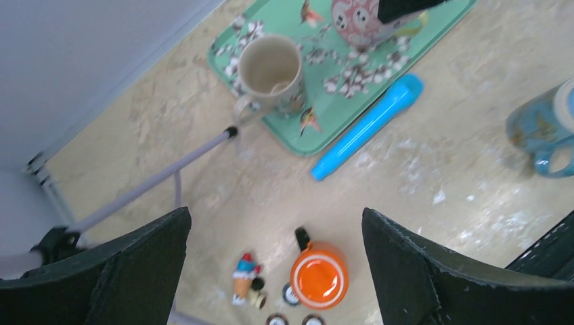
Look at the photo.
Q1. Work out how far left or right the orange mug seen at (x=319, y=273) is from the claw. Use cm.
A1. 4.8 cm right or so.

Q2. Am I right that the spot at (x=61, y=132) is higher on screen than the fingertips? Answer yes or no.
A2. Yes.

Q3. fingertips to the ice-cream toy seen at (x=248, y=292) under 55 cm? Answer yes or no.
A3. Yes

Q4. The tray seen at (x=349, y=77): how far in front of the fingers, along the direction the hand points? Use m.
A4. 0.386 m in the pointing direction.

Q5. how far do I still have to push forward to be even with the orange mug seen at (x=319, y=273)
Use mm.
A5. Approximately 76 mm.

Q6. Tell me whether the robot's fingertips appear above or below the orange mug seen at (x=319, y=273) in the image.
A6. The robot's fingertips appear above the orange mug seen at (x=319, y=273) in the image.

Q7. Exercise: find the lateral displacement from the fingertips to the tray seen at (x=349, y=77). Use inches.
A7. Maybe 4.5 in right.

